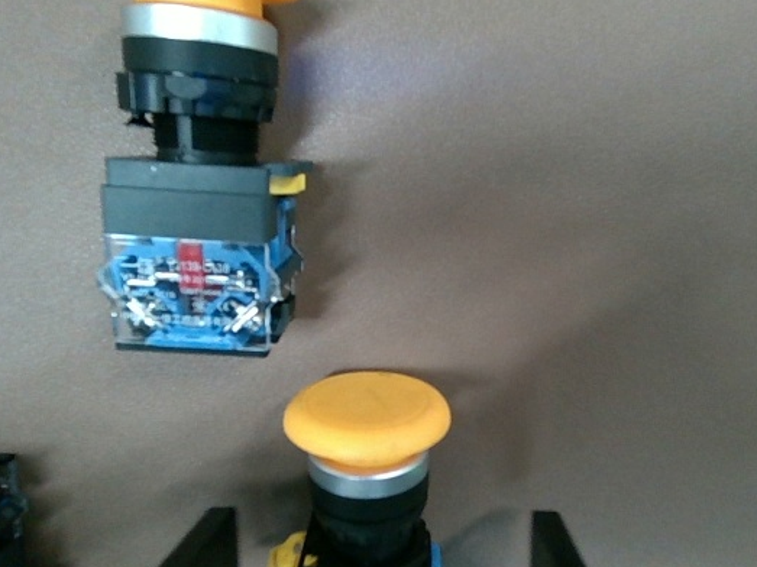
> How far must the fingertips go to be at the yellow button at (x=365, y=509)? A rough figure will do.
4 cm.
